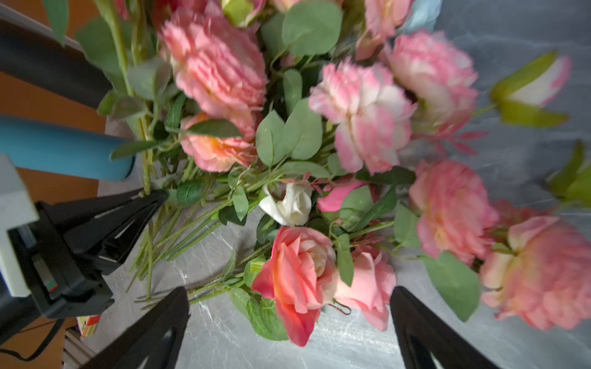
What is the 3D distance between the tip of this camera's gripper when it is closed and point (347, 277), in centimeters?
7.6

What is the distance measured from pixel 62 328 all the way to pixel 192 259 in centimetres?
57.0

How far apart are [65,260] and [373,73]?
24.4 centimetres

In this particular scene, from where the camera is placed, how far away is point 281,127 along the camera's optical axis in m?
0.17

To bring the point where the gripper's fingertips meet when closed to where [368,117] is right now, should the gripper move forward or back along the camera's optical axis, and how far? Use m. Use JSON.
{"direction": "forward", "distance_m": 0.024}

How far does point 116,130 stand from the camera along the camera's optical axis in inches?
21.43

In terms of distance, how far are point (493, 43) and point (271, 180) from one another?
0.23 meters

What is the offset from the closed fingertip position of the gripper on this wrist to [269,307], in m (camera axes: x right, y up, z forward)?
(-0.020, -0.069, 0.114)

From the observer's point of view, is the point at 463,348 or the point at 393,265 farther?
the point at 393,265

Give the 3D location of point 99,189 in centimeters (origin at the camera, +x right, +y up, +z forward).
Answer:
(-51.2, -2.4, 56.0)

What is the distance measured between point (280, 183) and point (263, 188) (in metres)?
0.02

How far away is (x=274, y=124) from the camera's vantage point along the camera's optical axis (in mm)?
167

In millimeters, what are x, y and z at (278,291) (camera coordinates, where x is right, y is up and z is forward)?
(-9, -84, 167)

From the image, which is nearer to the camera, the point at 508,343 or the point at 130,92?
the point at 130,92

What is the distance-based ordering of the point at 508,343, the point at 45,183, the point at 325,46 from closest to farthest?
1. the point at 325,46
2. the point at 508,343
3. the point at 45,183

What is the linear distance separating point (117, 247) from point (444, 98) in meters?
0.29

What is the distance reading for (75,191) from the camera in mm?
597

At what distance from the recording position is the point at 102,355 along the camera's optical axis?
60 millimetres

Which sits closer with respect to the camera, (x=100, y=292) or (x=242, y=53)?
(x=242, y=53)

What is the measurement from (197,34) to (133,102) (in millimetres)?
59

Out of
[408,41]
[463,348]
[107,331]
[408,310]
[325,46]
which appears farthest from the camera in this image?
[107,331]

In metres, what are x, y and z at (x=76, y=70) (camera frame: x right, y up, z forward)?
(-0.365, 0.176, 0.355)

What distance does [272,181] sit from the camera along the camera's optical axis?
201 millimetres

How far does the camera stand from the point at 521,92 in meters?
0.12

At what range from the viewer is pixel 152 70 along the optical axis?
124 millimetres

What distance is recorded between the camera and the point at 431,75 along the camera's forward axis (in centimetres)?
12.4

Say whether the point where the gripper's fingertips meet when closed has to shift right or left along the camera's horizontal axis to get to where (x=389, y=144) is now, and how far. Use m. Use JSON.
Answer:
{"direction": "right", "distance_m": 0.058}
